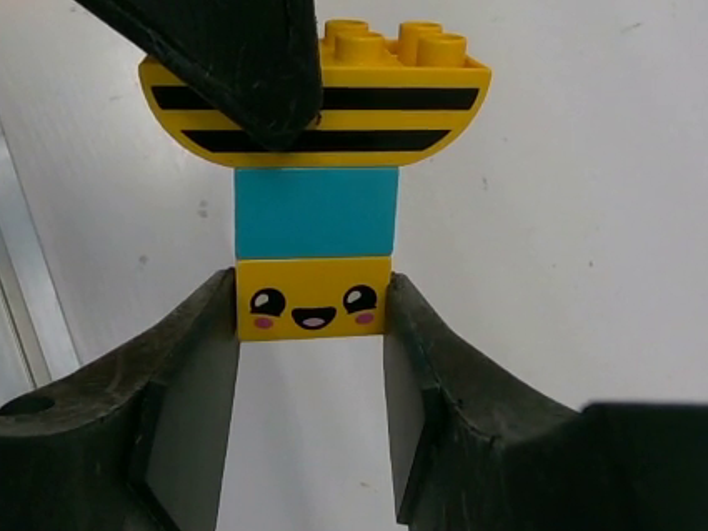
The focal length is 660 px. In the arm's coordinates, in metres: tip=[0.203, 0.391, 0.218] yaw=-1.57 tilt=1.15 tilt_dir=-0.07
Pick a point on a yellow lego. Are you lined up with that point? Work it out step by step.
Yellow lego: pixel (330, 297)
Spot straight below the gripper: (310, 288)
Error right in the picture ≈ 0.003 m
Error up in the picture ≈ -0.003 m
Picture right, in the arm's axes = (cos(yaw), sin(yaw)) = (cos(-1.57), sin(-1.57)) = (0.001, -1.000)
Picture up, in the arm's axes = (-sin(yaw), cos(yaw)) = (1.000, 0.001)
Move = error right × picture right + error up × picture up = 0.003 × (0.001, -1.000) + (-0.003) × (1.000, 0.001) = (-0.003, -0.003) m
New position = tip + move = (0.203, 0.391) + (-0.003, -0.003) = (0.200, 0.388) m
Distance to move = √((-0.003)² + (-0.003)²) = 0.004 m
Lined up (within 0.02 m)? 0.004 < 0.02, so yes
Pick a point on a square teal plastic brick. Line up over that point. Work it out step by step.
Square teal plastic brick: pixel (297, 213)
Spot straight below the gripper: (310, 288)
Error right in the picture ≈ -0.005 m
Error up in the picture ≈ 0.011 m
Picture right, in the arm's axes = (cos(yaw), sin(yaw)) = (cos(-1.57), sin(-1.57)) = (0.001, -1.000)
Picture up, in the arm's axes = (-sin(yaw), cos(yaw)) = (1.000, 0.001)
Move = error right × picture right + error up × picture up = -0.005 × (0.001, -1.000) + 0.011 × (1.000, 0.001) = (0.011, 0.005) m
New position = tip + move = (0.203, 0.391) + (0.011, 0.005) = (0.214, 0.396) m
Distance to move = √(0.011² + 0.005²) = 0.012 m
Lined up before moving (within 0.02 m)? 0.012 < 0.02, so yes
